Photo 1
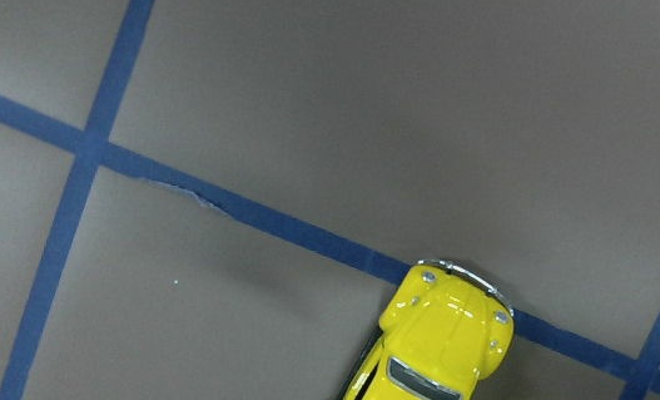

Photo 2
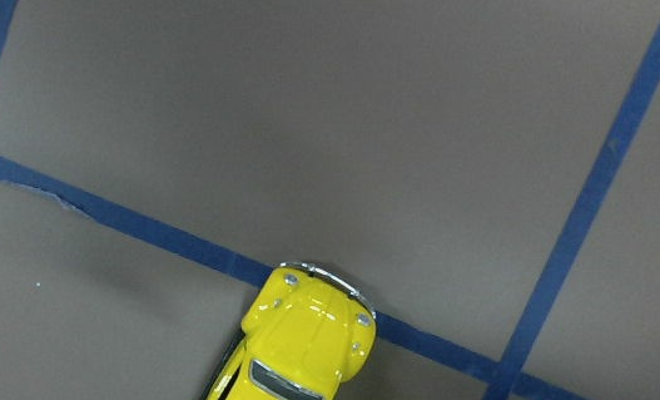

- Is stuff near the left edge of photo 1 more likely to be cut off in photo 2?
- yes
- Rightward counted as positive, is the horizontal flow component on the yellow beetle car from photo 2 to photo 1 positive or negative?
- positive
